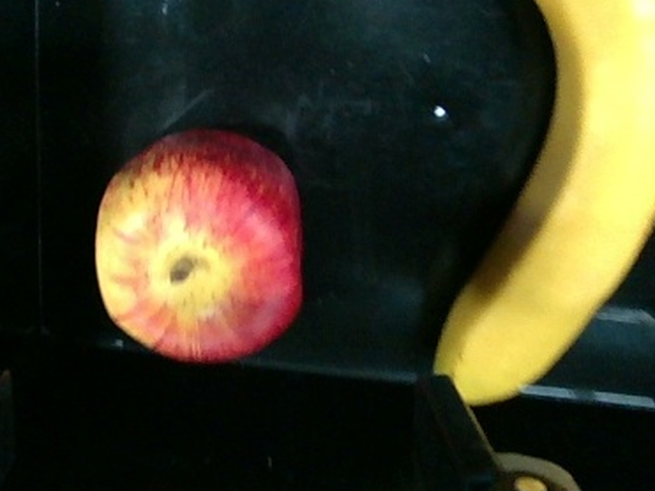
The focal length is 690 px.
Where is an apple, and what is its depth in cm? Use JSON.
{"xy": [198, 246], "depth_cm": 19.8}
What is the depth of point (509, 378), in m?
0.232
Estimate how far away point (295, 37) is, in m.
0.243
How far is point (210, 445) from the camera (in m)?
0.241
